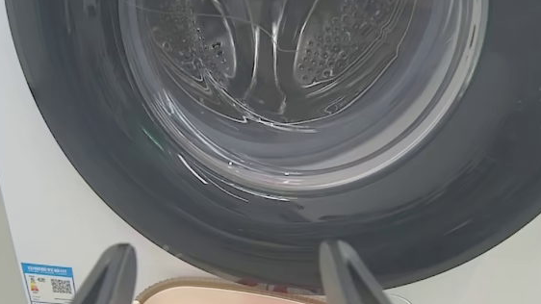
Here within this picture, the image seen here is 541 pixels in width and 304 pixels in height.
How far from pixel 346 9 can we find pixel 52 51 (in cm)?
26.3

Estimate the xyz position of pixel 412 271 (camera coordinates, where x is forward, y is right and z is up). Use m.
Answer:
(0.414, 0.120, -0.103)

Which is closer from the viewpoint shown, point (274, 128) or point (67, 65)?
point (67, 65)

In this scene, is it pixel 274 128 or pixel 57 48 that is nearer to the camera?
pixel 57 48

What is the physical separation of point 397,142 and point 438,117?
4.2 cm

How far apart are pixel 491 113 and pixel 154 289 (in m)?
0.379

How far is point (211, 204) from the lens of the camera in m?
0.465

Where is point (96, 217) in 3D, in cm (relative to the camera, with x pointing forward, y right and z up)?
(50.4, -19.0, -7.3)

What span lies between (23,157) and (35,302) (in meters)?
0.213

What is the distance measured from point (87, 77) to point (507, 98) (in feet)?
1.171

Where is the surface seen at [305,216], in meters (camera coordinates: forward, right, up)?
(0.455, 0.033, -0.063)

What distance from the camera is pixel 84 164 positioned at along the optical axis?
1.451 ft

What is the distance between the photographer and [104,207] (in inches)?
19.61

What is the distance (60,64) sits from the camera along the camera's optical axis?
402mm

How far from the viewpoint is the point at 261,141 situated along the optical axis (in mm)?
494

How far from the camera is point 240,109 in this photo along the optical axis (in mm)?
490

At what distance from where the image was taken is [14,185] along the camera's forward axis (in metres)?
0.482

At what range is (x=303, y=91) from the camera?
485 millimetres

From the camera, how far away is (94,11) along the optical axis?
0.407m

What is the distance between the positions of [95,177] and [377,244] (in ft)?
0.883
